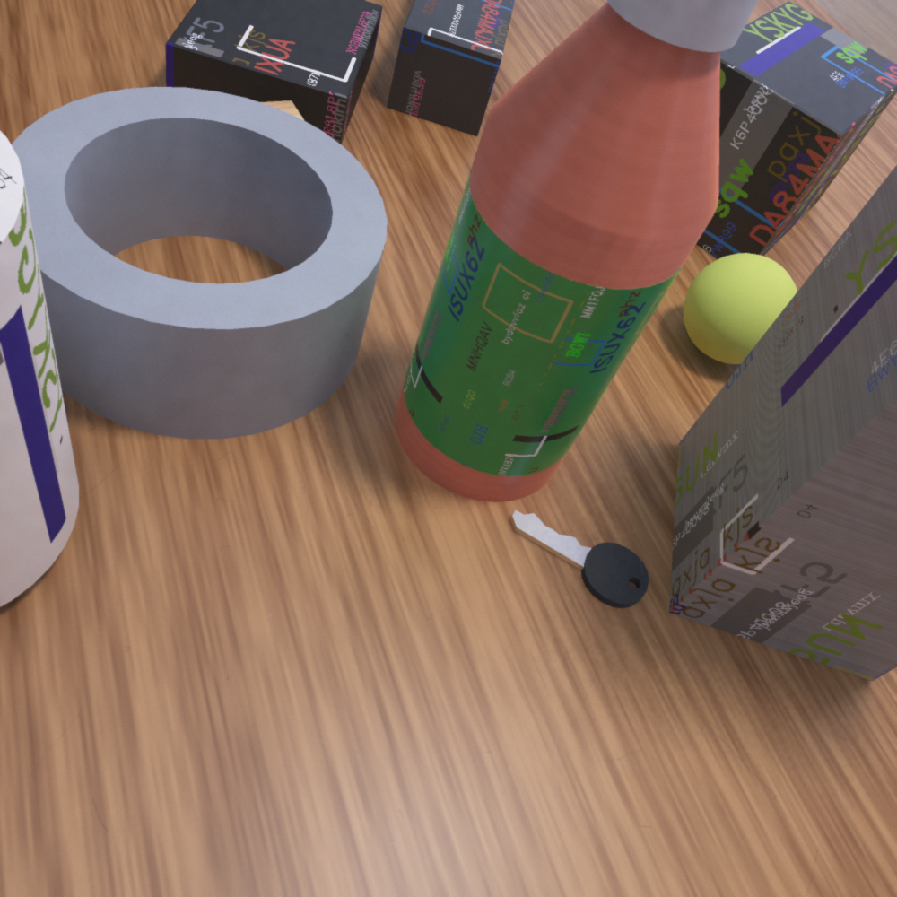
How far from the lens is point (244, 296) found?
8.78 inches

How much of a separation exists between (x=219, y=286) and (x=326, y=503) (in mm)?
70

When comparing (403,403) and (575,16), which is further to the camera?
(575,16)

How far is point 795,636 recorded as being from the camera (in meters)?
0.249

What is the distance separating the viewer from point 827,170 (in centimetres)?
36.3

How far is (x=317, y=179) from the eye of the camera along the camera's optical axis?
264mm

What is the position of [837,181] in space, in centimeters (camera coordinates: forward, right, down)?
(45.2, 21.4, -14.7)

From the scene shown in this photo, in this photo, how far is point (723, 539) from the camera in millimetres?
233

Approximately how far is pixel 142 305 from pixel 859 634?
0.221 meters

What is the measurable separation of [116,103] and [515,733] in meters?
0.225

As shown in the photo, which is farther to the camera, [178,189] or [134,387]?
[178,189]

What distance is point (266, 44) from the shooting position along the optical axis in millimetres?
341

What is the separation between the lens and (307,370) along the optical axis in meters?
0.246

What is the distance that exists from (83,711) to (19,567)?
0.124 ft

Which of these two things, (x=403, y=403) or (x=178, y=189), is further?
(x=178, y=189)

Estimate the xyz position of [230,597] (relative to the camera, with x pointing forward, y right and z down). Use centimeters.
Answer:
(22.2, -5.9, 4.0)

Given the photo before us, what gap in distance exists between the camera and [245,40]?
338 mm
